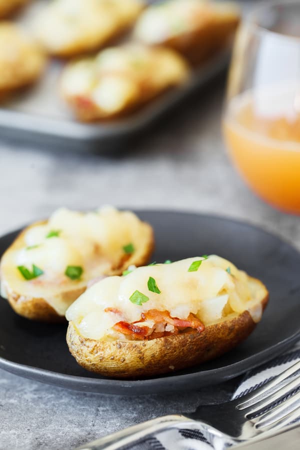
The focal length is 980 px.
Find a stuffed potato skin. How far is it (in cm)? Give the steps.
Position in the image: (162, 347)
Opposite edges: (78, 362), (254, 328)
Size in the image = sqrt((254 - 78)^2 + (362 - 328)^2) = 179 px
Actual size: about 8.5 cm
Distance = focal length * actual size / size in the image = 980 * 8.5 / 179 = 46.5 cm
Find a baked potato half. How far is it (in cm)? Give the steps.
Position in the image: (163, 316)
Opposite edges: (67, 340), (267, 292)
Size in the image = sqrt((267 - 67)^2 + (340 - 292)^2) = 206 px
Actual size: about 9.8 cm
Distance = focal length * actual size / size in the image = 980 * 9.8 / 206 = 46.6 cm
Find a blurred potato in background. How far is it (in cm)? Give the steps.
Position in the image: (120, 80)
Opposite edges: (62, 95), (184, 62)
Size in the image = sqrt((184 - 62)^2 + (95 - 62)^2) = 126 px
Actual size: about 10.8 cm
Distance = focal length * actual size / size in the image = 980 * 10.8 / 126 = 84.0 cm
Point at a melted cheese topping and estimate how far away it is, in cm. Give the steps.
Position in the image: (172, 297)
Opposite edges: (67, 310), (262, 288)
Size in the image = sqrt((262 - 67)^2 + (310 - 288)^2) = 196 px
Actual size: about 9.5 cm
Distance = focal length * actual size / size in the image = 980 * 9.5 / 196 = 47.5 cm
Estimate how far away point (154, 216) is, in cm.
61.4
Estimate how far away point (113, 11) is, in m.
1.031
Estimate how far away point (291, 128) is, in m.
0.640
